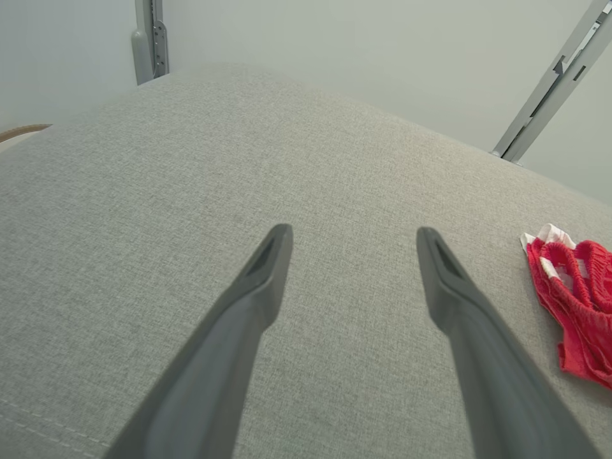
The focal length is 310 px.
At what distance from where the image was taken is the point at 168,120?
0.325m

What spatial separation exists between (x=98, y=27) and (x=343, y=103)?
57.7 centimetres

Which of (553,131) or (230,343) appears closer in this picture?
(230,343)

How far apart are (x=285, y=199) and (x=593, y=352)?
262mm

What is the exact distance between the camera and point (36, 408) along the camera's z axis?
0.163 metres

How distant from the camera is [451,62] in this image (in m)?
0.684

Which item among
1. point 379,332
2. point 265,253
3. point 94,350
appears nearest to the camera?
point 265,253

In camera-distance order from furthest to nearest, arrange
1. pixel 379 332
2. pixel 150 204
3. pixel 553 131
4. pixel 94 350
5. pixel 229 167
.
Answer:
pixel 553 131
pixel 229 167
pixel 150 204
pixel 379 332
pixel 94 350

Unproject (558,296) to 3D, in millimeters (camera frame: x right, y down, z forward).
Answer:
(201, 55, 223)

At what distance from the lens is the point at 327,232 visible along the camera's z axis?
0.253m

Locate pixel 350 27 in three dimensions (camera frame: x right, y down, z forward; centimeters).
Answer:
(10.6, -48.9, 71.5)

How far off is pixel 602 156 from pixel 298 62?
826 mm

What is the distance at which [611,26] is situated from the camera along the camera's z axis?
529 millimetres

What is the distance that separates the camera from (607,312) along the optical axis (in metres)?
0.200

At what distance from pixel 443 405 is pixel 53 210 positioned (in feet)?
0.958

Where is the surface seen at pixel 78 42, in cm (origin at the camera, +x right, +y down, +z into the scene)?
(-44.5, -36.7, 62.6)

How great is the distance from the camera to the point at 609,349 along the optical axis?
0.185 meters

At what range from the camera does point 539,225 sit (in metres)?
0.316

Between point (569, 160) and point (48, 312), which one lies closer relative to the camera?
point (48, 312)

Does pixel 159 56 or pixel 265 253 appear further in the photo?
pixel 159 56

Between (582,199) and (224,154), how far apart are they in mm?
493

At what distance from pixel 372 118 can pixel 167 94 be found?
10.06 inches

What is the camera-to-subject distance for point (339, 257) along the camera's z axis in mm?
240
